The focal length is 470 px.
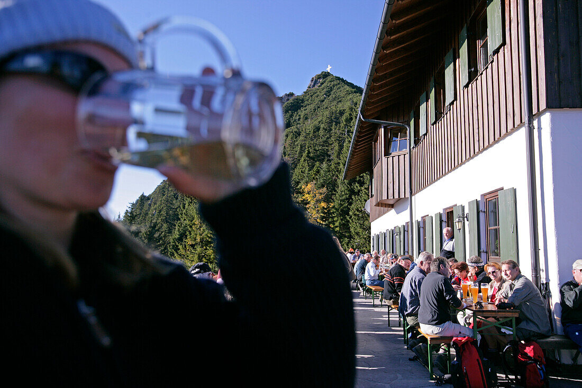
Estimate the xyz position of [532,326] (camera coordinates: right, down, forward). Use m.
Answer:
(3.05, 1.68, 5.89)

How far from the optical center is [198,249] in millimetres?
2055

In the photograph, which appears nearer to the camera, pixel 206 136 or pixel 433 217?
pixel 206 136

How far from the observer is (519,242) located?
6.62m

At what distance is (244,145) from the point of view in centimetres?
61

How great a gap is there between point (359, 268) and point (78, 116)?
16927 mm

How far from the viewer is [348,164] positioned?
83.9ft

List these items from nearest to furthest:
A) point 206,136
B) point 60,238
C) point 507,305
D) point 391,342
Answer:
point 206,136
point 60,238
point 507,305
point 391,342

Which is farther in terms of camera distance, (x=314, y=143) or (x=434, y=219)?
(x=314, y=143)

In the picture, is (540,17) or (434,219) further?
(434,219)

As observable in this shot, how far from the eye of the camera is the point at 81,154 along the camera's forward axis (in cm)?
60

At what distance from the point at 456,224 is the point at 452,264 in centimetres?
119

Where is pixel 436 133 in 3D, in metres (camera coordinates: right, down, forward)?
(3.43, -1.44, 10.98)

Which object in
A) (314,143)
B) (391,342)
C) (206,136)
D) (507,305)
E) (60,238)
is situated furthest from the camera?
(314,143)

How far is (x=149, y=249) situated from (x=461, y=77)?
9.03 m

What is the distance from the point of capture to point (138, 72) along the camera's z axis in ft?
1.97

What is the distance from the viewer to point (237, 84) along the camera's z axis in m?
0.60

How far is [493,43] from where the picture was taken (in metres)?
7.21

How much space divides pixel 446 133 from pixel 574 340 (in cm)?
556

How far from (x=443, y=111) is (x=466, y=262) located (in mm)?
3596

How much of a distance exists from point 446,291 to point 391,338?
294 centimetres

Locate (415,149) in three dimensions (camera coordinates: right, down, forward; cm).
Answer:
(361, -129, 1348)

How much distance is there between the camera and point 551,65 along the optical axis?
230 inches
